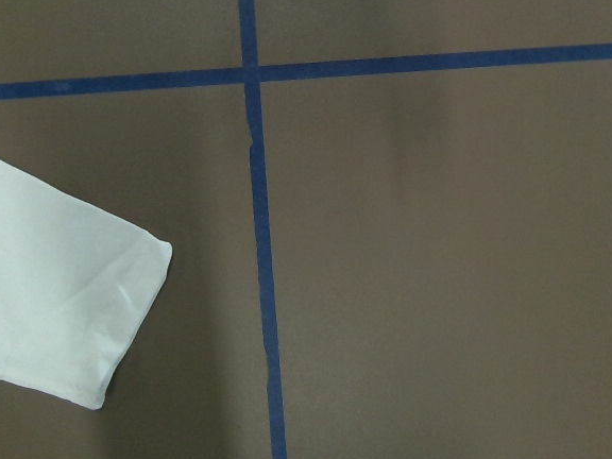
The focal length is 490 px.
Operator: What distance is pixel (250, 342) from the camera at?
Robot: 0.334 meters.
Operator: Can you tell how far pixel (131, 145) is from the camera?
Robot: 0.320 meters.
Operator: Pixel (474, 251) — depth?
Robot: 0.330 meters.
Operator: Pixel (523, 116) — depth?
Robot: 0.322 meters.
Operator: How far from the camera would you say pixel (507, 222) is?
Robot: 0.329 meters.
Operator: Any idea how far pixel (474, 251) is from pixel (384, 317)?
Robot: 0.076 meters.
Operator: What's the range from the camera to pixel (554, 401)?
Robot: 0.341 meters.
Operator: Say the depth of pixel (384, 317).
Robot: 0.334 meters.
